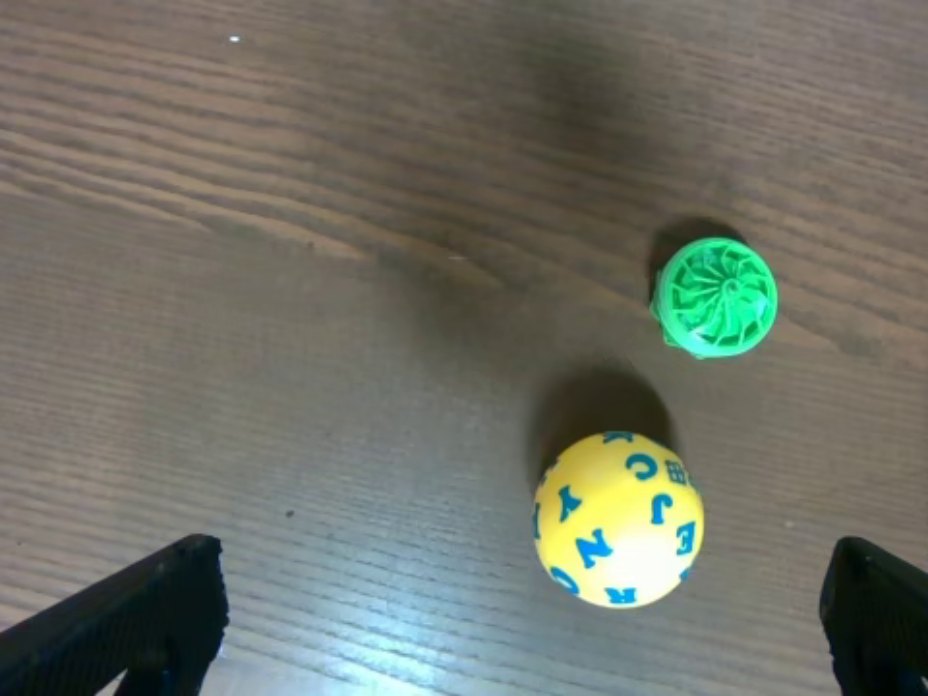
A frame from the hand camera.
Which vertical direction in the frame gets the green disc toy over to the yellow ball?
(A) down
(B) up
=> A
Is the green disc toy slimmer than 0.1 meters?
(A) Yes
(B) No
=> A
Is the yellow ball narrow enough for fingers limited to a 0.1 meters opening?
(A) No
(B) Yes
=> B
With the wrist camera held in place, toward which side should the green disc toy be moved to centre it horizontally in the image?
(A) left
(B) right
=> A
